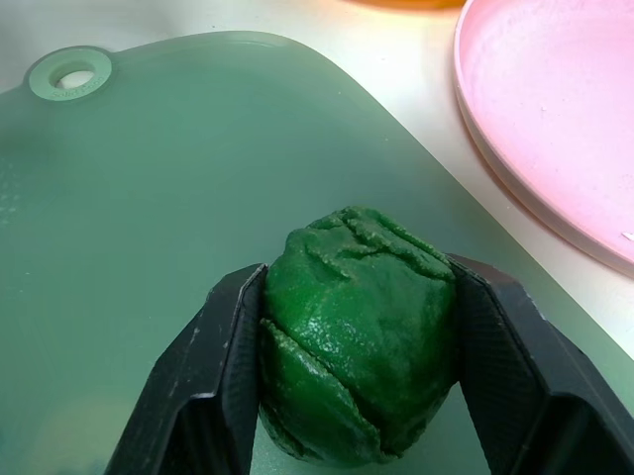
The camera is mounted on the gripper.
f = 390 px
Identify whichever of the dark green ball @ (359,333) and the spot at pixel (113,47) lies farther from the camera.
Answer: spot at pixel (113,47)
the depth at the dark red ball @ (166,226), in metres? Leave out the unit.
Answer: no dark red ball in view
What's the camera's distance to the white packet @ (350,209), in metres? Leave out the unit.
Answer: not in frame
